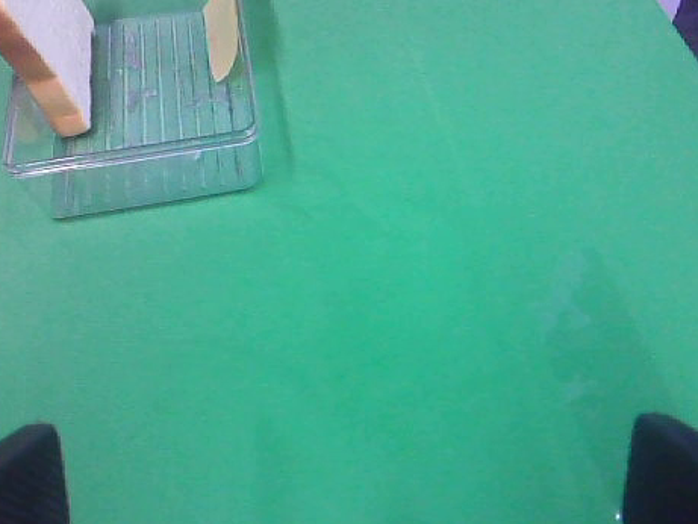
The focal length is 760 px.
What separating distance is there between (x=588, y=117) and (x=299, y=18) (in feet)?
0.672

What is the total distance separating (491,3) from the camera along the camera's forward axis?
1.710ft

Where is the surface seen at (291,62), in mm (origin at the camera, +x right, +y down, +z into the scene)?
(-37, -129, 495)

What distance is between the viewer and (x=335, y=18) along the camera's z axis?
0.520m

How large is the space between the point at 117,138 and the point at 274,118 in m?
0.096

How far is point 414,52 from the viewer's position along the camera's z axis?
1.626 ft

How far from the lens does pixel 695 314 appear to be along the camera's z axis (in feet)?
1.220

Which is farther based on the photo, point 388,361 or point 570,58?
point 570,58

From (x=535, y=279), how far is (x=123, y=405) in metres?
0.212

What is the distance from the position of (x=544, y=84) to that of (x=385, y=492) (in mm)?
276

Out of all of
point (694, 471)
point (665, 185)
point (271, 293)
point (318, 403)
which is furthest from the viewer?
point (665, 185)

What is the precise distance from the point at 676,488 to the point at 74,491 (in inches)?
11.40

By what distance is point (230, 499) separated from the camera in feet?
1.074

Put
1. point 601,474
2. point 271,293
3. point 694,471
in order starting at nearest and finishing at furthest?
point 694,471 → point 601,474 → point 271,293

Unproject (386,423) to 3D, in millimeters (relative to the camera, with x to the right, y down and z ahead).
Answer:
(17, 74, 345)

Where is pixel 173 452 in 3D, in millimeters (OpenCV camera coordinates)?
(-79, 86, 341)

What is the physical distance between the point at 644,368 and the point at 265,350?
17.9 cm

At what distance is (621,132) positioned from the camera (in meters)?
0.445

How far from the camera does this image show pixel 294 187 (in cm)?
43.2

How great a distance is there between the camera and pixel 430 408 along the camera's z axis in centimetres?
34.9

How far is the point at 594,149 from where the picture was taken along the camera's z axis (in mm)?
439

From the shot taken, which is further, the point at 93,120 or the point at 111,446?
the point at 93,120
